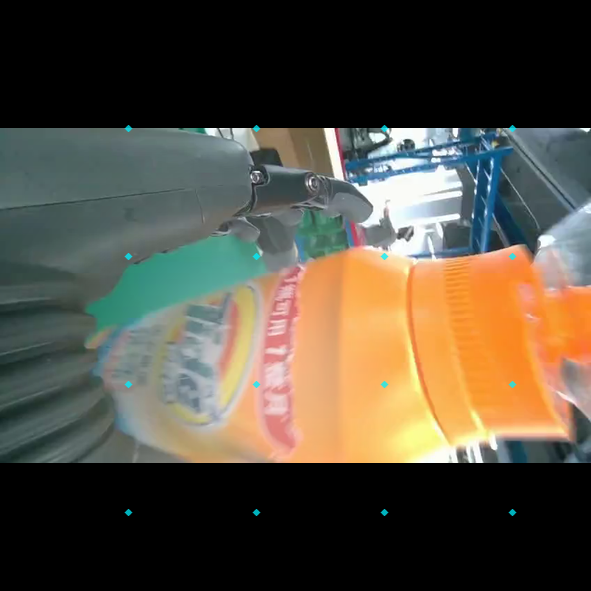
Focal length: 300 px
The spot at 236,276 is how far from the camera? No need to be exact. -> 76 centimeters
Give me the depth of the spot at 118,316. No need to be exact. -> 41 centimeters
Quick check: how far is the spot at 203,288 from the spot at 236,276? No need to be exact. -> 16 centimeters
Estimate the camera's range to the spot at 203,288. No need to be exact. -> 61 centimeters
